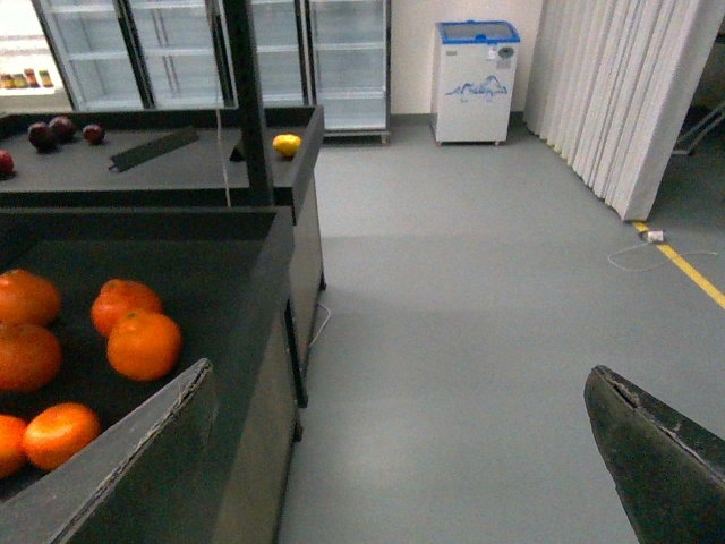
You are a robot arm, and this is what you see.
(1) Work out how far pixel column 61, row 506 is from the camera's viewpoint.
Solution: Looks like 6.1cm.
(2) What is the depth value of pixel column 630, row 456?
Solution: The depth is 8.5cm.
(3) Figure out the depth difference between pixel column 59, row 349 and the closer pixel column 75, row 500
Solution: It's 60.7cm deeper.
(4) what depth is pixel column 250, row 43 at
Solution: The camera is 79.2cm from pixel column 250, row 43.
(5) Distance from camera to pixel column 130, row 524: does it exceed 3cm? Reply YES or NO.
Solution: YES
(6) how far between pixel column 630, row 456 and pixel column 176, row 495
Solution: Somewhere around 8.6cm.
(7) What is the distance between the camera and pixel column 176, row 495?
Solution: I'd say 8.3cm.
